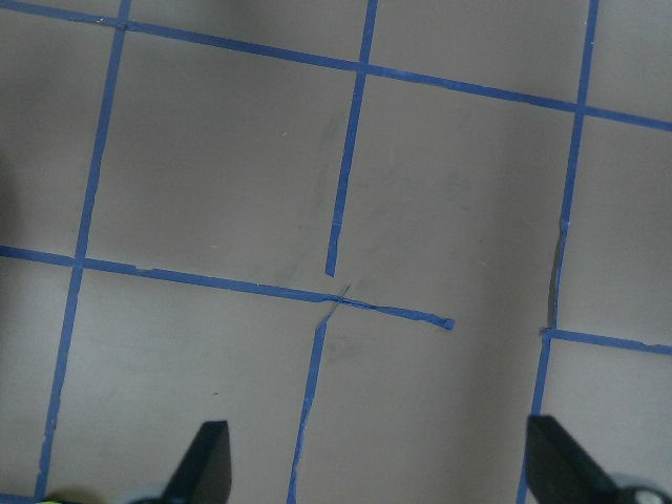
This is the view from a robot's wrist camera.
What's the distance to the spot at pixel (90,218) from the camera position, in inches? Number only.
18.7
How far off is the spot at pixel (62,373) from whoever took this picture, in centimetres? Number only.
47.3
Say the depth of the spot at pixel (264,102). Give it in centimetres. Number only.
48.8
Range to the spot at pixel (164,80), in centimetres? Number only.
48.0
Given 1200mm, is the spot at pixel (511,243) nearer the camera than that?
Yes
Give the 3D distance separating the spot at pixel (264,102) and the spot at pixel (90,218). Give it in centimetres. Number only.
20.5
